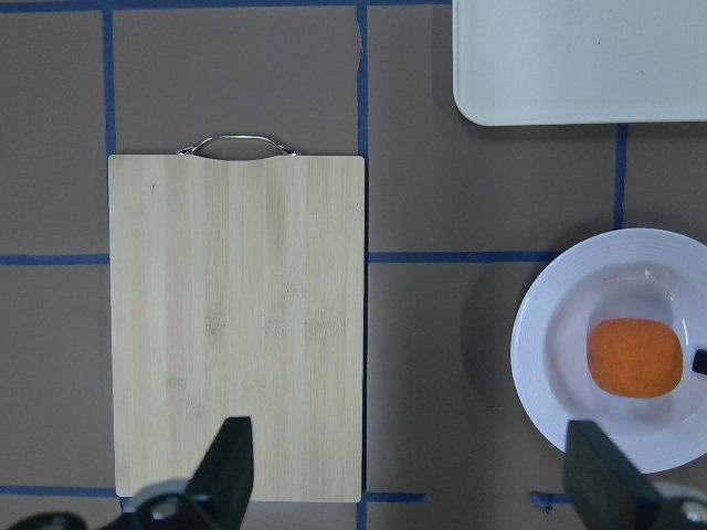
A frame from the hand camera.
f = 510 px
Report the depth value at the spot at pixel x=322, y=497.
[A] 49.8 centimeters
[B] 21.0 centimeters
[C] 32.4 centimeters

A

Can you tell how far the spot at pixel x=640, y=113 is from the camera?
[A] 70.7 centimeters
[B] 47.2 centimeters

B

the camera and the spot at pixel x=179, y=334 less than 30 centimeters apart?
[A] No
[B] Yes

A

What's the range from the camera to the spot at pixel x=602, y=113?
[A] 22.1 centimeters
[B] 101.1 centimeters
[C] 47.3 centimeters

C

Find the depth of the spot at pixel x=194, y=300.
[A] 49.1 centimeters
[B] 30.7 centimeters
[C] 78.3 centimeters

A

